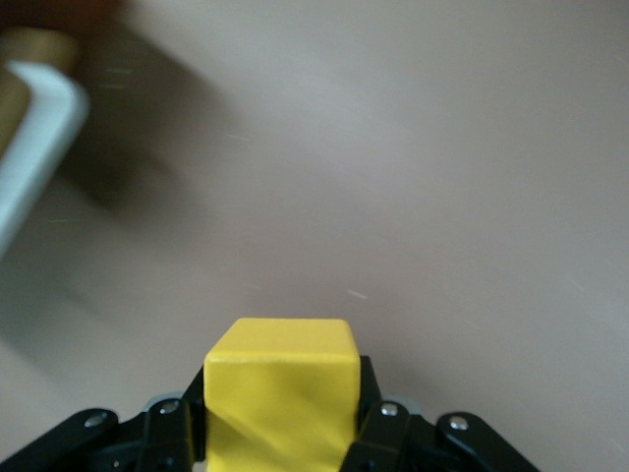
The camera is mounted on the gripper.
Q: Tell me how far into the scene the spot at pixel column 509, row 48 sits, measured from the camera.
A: Close to 0.336 m.
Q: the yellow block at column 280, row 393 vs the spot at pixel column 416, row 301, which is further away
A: That would be the spot at pixel column 416, row 301.
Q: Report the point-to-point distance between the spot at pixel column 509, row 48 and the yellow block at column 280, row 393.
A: approx 0.358 m
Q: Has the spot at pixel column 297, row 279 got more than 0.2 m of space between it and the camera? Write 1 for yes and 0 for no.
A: 1
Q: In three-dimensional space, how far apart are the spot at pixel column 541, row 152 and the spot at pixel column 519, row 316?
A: It's about 0.148 m.
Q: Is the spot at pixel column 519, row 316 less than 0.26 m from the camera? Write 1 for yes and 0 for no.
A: 0
